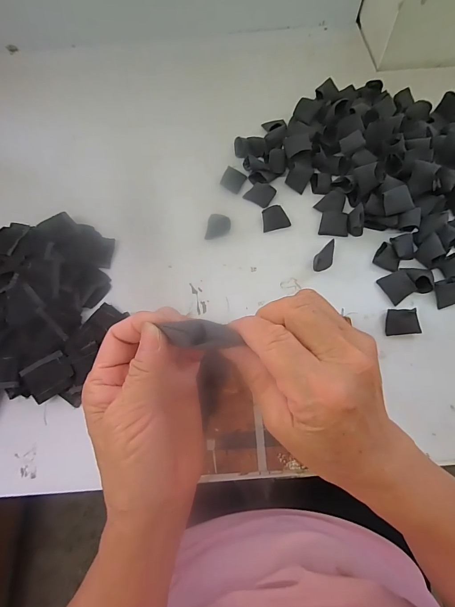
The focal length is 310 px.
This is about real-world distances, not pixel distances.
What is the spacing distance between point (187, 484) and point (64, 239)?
407mm

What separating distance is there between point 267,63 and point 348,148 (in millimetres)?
445

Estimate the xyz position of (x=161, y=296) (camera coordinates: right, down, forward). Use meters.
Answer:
(-0.096, -0.010, 0.451)

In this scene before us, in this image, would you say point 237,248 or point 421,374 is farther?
point 237,248

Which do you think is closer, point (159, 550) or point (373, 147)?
point (159, 550)

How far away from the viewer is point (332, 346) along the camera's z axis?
14.8 cm

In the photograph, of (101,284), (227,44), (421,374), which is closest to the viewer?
(421,374)

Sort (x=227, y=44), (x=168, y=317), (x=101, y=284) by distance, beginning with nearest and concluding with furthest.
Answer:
(x=168, y=317)
(x=101, y=284)
(x=227, y=44)

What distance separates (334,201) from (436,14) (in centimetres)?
41.3

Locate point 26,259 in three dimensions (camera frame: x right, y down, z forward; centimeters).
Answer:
(-27.5, -6.0, 42.5)

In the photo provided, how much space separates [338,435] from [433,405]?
1.070 ft

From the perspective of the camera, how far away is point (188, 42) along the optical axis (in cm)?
76.4

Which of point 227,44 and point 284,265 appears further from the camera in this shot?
point 227,44

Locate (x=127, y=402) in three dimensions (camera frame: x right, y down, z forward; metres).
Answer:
(-0.052, 0.052, 0.162)

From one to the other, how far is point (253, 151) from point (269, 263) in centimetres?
21.3

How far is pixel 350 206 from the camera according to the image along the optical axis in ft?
1.644

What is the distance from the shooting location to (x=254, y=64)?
2.539ft

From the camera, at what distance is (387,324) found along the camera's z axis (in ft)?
1.368

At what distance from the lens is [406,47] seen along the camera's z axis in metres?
0.590

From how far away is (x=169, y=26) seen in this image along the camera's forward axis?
0.741 m

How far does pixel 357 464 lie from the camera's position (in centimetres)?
15.4

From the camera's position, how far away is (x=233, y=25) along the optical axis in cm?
74.5

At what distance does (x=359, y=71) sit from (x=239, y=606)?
0.891m
